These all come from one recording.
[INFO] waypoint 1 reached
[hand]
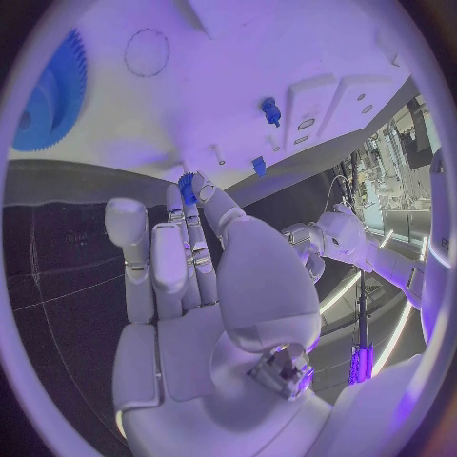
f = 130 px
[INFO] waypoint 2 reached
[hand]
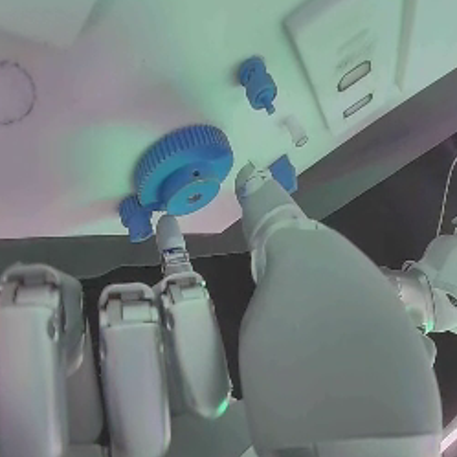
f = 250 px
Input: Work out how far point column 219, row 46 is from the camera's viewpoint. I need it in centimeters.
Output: 9.2 cm
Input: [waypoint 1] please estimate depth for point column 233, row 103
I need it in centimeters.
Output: 8.7 cm
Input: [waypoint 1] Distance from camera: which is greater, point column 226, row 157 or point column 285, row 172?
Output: point column 285, row 172
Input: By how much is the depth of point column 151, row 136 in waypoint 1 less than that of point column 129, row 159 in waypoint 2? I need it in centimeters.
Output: 3.8 cm
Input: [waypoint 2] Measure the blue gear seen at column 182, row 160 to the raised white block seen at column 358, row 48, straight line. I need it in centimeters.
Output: 10.6 cm
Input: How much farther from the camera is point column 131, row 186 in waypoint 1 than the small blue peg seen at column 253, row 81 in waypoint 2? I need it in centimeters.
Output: 3.3 cm
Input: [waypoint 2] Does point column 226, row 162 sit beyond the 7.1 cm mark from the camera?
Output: yes
